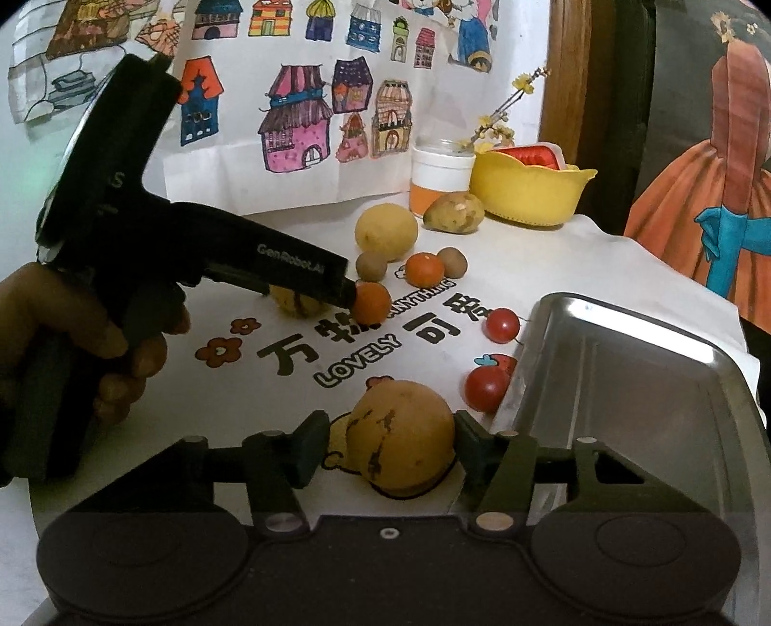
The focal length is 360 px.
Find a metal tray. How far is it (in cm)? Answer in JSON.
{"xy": [601, 370], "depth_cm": 22.0}
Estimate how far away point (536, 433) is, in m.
0.172
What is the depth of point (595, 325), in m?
0.268
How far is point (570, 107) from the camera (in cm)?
47.9
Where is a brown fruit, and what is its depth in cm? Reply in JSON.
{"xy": [400, 437], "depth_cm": 11.9}
